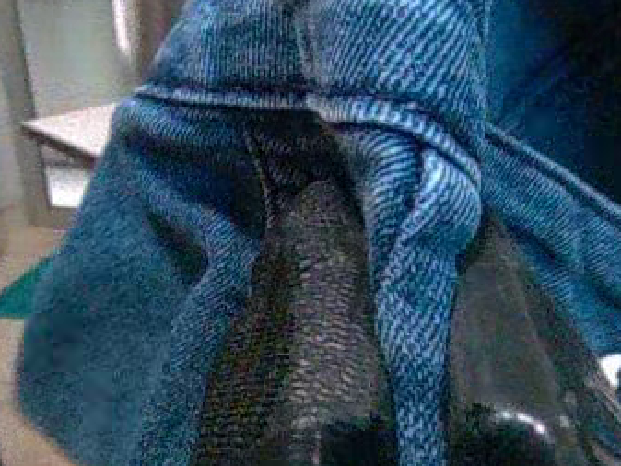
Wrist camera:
Tell me the distance from the camera to the denim at [376, 186]. [centimetres] Tell me briefly. Answer: Maybe 6.9 centimetres.
Tell me the distance from the viewpoint to the spot at pixel [277, 233]. [centimetres] Tell me briefly. Answer: Around 7.7 centimetres.
closest to cam between the spot at pixel [408, 120] and the spot at pixel [109, 398]? Tell me briefly. Answer: The spot at pixel [408, 120], it seems.
From where this photo was taken, how far away is the spot at pixel [542, 194]? [centimetres] Tell me briefly. Answer: Estimated at 10.2 centimetres.
Given the spot at pixel [41, 334] and the spot at pixel [502, 240], return the one farther from the camera. Tell me briefly. Answer: The spot at pixel [41, 334] is the more distant one.
